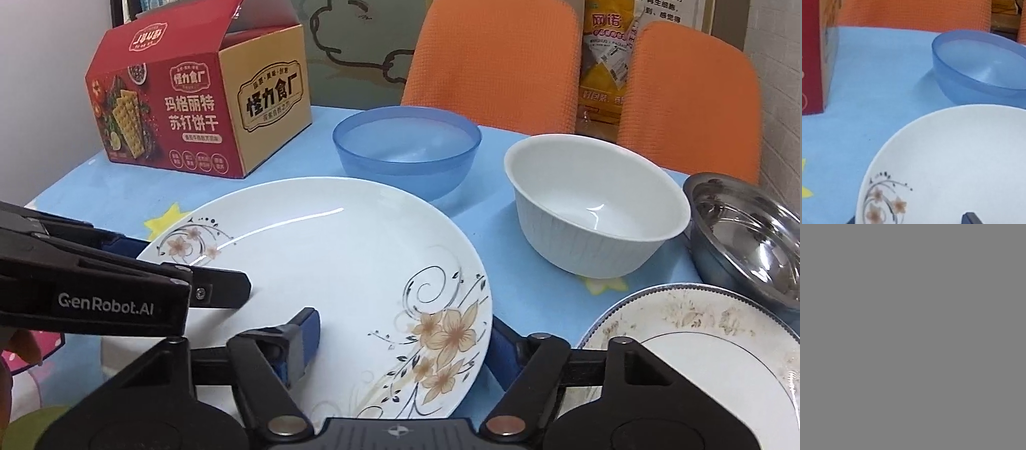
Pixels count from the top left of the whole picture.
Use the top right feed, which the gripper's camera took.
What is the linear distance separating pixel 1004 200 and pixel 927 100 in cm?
11.1

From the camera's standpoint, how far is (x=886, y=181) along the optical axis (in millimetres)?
153

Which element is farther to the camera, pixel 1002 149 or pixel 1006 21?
pixel 1006 21

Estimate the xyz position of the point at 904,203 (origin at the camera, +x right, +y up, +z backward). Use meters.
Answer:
(-0.005, -0.047, -0.156)

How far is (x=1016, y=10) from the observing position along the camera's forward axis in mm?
1106

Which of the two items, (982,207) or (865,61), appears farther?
(865,61)

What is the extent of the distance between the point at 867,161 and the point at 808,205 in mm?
49

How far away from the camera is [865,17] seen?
734mm

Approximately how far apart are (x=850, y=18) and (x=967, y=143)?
626 mm

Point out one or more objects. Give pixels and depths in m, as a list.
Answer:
- flowered plate (982, 169): 0.187 m

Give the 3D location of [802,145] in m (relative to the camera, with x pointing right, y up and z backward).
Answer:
(-0.078, -0.022, -0.203)

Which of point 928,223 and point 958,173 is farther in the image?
point 958,173

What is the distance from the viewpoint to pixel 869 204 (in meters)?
0.138

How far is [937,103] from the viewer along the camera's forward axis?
255mm

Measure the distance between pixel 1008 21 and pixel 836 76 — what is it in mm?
929

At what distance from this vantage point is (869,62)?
0.973 feet

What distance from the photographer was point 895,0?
0.725m

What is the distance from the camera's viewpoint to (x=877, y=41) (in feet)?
1.097
